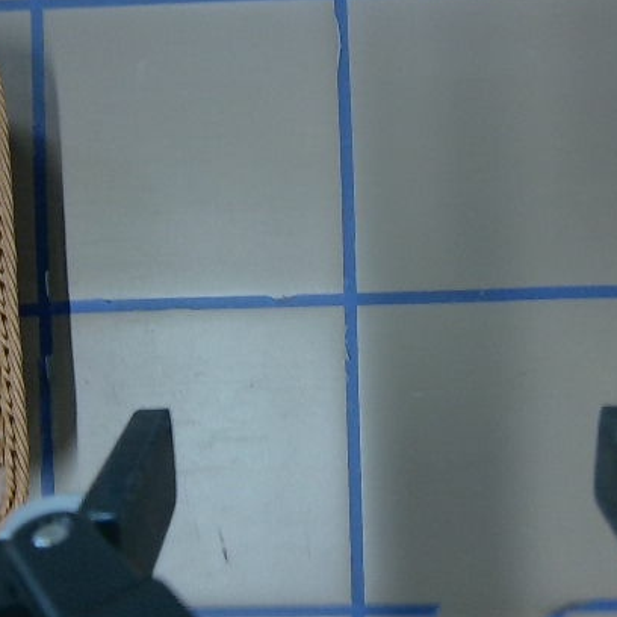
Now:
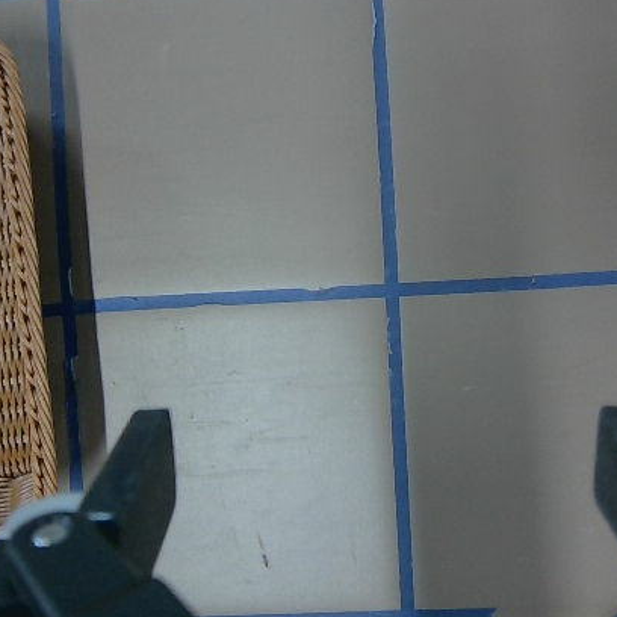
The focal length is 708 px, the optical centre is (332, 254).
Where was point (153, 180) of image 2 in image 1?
[128, 190]
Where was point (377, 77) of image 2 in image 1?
[341, 99]
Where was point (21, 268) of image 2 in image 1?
[1, 269]
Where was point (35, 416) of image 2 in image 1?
[10, 411]
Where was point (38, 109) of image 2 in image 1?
[20, 119]
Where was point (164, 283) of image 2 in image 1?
[135, 287]
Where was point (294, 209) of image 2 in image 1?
[260, 221]
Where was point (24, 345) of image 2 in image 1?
[1, 343]
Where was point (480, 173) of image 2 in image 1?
[435, 191]
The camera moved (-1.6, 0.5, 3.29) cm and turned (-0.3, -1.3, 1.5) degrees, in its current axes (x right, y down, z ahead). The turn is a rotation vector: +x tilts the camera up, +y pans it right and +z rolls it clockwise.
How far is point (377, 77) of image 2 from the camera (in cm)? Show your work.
Same point in image 1: (341, 99)
Lens distortion: small
Without the rotation = (341, 99) rotated by (0.3, 1.3, -1.5) degrees = (353, 95)
Disparity in x = 353 - 377 = -24 px
Pixels from centre = 353 - 332 = 21 px
Depth = (focal length · move right - pixels from centre · move ahead) / disparity = (708 · (-1.6) - 21 · 3.29) / (-24) = (-1132.8 - 69.09) / (-24) = -1201.89 / (-24) = 50.1 cm
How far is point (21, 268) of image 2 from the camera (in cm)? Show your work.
Same point in image 1: (1, 269)
Lens distortion: small
Without the rotation = (1, 269) rotated by (0.3, 1.3, -1.5) degrees = (21, 274)
Disparity in y = 274 - 268 = 6 px, too small to triangulate
Estimated depth ≈ 46.3 cm
